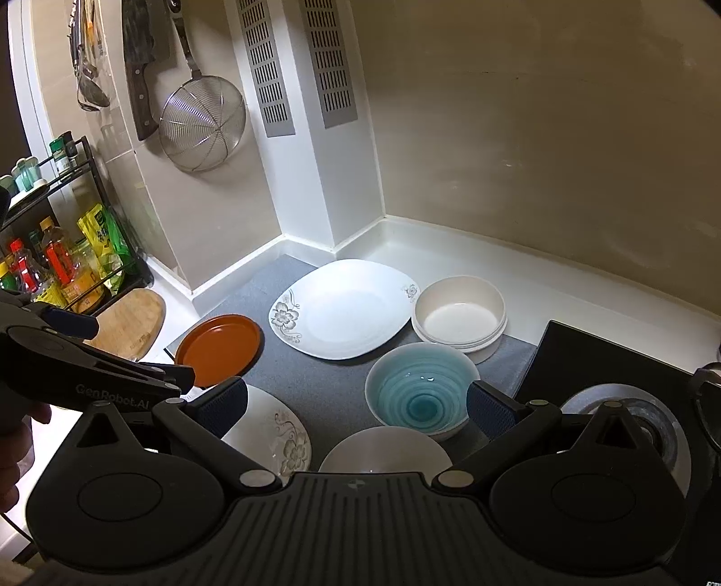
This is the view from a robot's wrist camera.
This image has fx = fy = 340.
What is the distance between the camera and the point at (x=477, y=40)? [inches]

The depth is 13.3in.

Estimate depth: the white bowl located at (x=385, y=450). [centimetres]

Looks like 29.0cm.

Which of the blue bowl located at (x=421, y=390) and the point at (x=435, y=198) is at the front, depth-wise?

The blue bowl located at (x=421, y=390), I think.

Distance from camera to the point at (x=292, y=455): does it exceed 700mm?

no

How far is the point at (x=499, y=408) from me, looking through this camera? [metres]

Estimated at 0.103m.

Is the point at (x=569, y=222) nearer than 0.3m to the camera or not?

no

